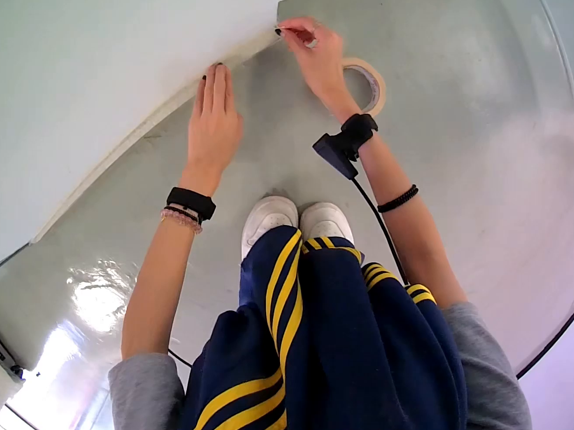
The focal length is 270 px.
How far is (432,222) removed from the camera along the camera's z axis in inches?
10.93

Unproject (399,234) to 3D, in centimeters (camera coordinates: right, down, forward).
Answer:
(13.9, 2.6, 30.8)

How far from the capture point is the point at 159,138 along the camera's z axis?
412 millimetres

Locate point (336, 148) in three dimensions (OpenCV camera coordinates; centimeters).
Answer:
(6.6, -8.6, 34.2)

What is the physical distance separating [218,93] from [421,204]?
0.290 m

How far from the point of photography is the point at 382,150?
0.307m

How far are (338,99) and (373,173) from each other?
0.102m

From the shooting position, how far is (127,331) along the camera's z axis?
0.754 feet

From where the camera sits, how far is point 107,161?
37.1 centimetres

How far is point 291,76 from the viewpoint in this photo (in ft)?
1.280

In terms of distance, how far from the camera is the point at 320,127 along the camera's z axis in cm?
42.5

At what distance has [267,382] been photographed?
18.7 cm

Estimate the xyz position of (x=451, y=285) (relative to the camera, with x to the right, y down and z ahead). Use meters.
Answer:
(0.179, 0.078, 0.243)

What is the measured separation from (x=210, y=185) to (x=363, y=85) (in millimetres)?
304

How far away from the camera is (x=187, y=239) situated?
0.985 ft
